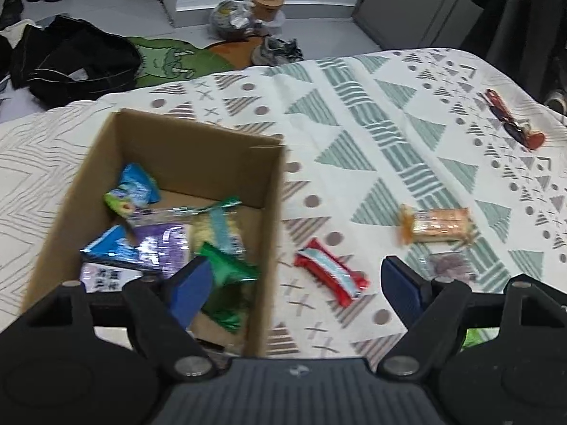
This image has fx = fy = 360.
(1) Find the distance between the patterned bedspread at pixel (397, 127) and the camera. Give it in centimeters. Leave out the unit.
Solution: 49.1
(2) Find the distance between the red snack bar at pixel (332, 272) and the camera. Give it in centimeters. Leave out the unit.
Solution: 31.4
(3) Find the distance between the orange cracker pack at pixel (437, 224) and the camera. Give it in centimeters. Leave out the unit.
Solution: 37.0
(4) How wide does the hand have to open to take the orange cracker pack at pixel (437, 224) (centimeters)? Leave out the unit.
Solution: 3.9
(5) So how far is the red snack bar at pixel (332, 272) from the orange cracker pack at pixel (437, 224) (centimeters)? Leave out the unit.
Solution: 14.0
